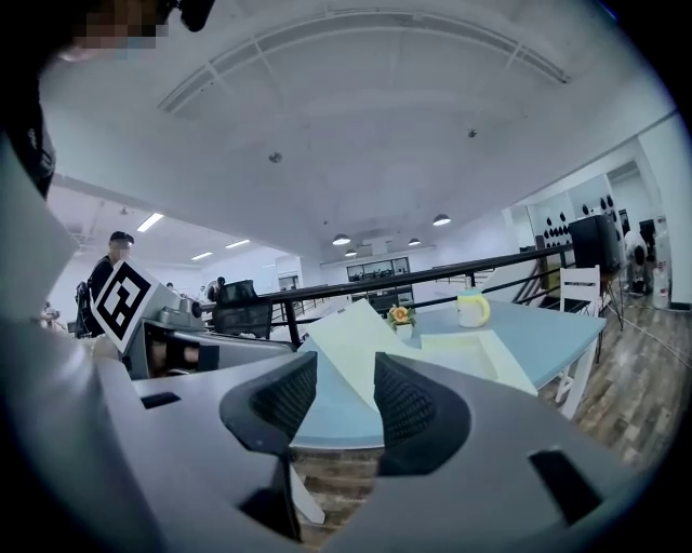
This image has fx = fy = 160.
the surface at <416, 190> distance from lens	14 feet
front-most of the surface at <437, 154>, the surface at <386, 129>	the surface at <386, 129>
farther one between the surface at <426, 350> and the surface at <244, 262>	the surface at <244, 262>
farther one between the surface at <479, 167> and the surface at <236, 179>	the surface at <479, 167>
the surface at <244, 262>–the surface at <416, 190> distance	21 feet
